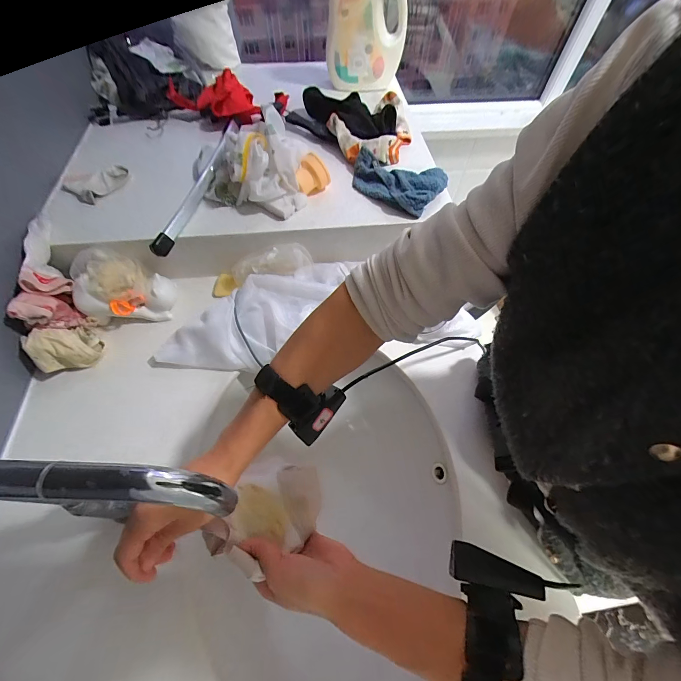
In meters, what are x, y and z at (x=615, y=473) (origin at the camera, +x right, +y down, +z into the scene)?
(0.169, 0.082, 0.198)

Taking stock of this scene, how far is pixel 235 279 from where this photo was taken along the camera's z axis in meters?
0.561

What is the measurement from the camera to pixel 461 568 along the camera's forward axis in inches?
10.84

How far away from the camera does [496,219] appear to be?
0.221 meters

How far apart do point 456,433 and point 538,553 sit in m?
0.163

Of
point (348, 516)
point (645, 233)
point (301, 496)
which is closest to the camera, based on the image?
point (645, 233)

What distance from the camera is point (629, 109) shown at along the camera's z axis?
155 millimetres

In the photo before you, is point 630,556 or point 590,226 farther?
point 630,556

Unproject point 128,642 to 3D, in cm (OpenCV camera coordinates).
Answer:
(-23.2, 33.0, 35.2)

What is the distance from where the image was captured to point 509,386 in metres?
0.319

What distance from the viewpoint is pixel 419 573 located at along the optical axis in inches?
15.97

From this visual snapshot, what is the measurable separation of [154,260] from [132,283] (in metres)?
0.061

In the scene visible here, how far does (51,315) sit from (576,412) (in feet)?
2.119

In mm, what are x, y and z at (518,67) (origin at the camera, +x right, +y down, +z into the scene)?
(1043, -1605, 1891)

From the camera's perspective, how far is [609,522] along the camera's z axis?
23.7 cm

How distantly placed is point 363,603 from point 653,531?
0.698 feet

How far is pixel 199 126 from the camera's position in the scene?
0.693 meters

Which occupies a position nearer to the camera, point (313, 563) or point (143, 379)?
point (313, 563)

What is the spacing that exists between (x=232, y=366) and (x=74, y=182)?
457 millimetres

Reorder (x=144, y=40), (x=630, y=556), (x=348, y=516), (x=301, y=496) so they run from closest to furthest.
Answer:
(x=630, y=556) < (x=301, y=496) < (x=348, y=516) < (x=144, y=40)

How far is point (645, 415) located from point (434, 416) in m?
0.321

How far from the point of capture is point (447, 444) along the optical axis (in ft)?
1.564
